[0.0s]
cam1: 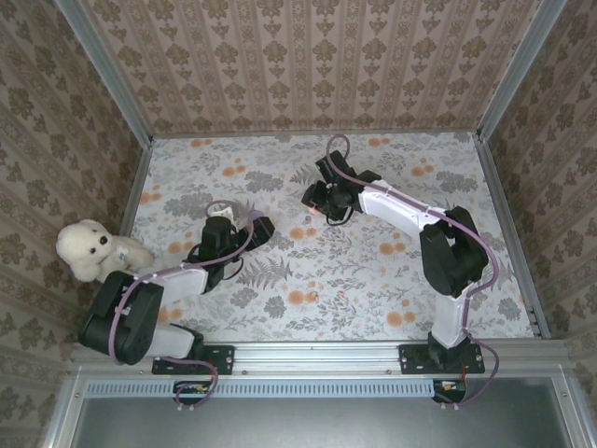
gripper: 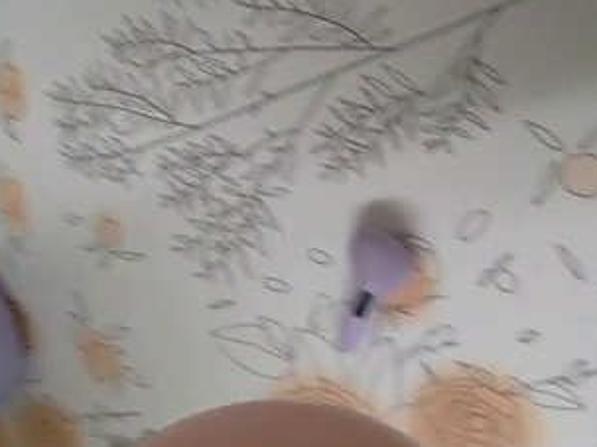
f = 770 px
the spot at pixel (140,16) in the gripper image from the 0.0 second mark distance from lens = 0.21 m
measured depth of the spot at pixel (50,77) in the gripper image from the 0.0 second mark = 0.23 m
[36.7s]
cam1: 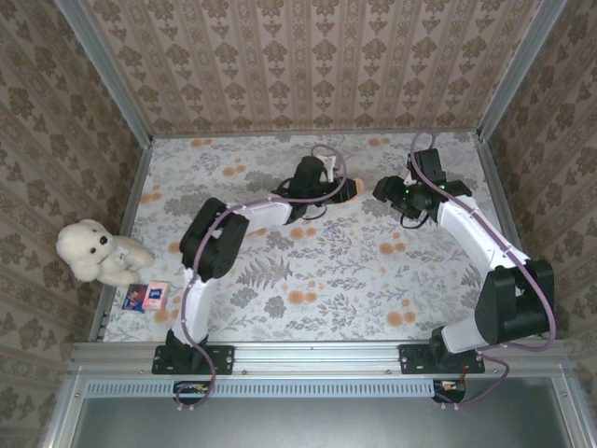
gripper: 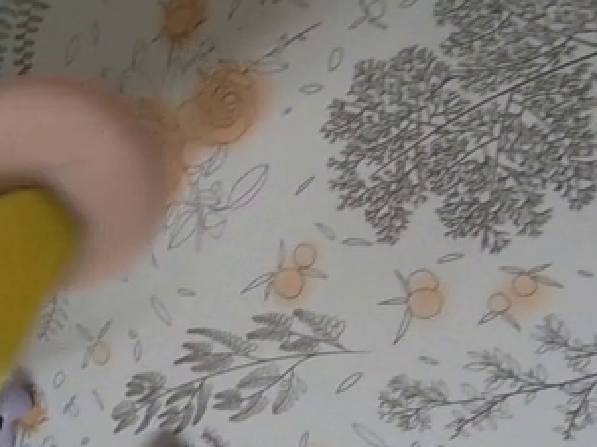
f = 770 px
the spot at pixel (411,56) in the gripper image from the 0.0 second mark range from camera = 0.17 m
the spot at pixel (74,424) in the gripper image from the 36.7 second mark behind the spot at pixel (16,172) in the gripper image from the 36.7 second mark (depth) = 0.14 m
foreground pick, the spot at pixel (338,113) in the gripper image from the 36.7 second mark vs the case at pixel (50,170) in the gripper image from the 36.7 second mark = The case at pixel (50,170) in the gripper image from the 36.7 second mark
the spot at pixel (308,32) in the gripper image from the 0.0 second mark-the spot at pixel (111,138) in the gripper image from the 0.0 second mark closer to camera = The spot at pixel (308,32) in the gripper image from the 0.0 second mark
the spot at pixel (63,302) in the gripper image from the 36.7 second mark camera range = 0.31 m
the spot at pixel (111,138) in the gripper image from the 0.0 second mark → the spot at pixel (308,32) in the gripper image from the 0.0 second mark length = 0.07 m
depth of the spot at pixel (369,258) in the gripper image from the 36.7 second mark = 0.25 m
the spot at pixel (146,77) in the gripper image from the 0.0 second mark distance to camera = 0.21 m
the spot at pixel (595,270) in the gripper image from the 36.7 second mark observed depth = 0.22 m
